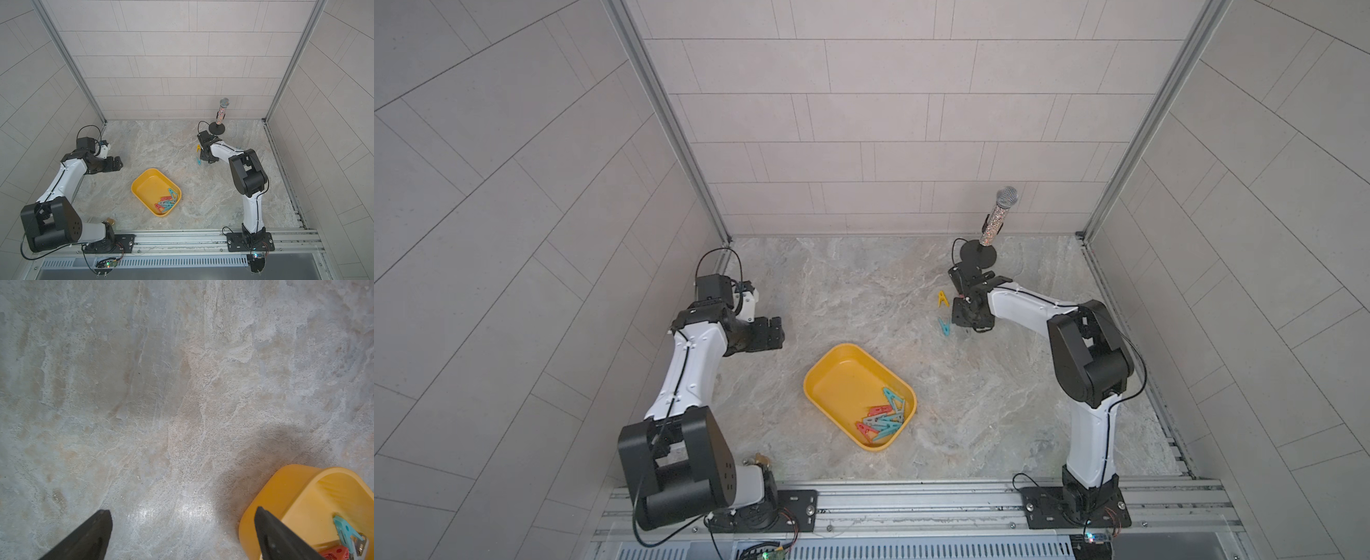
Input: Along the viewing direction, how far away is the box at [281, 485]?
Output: 192 millimeters
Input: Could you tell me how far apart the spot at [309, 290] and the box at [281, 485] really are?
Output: 265 millimeters
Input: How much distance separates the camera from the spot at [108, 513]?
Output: 88 millimeters
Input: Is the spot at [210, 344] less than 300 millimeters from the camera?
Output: yep
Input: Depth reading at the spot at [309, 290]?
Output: 238 millimeters
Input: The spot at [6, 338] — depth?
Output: 170 millimeters
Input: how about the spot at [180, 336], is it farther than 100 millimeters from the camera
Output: yep
